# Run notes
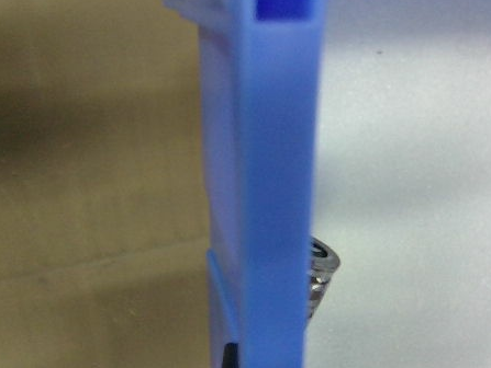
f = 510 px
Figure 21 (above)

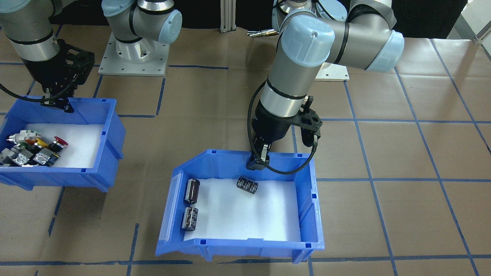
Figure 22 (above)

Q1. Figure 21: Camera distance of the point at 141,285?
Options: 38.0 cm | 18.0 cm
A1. 38.0 cm

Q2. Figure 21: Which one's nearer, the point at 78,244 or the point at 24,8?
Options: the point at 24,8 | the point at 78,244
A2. the point at 24,8

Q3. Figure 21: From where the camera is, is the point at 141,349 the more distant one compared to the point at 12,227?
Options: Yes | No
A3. Yes

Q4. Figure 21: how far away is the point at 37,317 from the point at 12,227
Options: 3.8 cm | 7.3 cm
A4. 7.3 cm

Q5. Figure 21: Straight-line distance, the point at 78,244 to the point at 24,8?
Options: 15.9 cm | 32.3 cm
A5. 15.9 cm

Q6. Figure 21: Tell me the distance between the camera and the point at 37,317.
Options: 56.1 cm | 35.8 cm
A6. 35.8 cm

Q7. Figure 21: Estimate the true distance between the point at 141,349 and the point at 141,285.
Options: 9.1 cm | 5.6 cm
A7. 5.6 cm

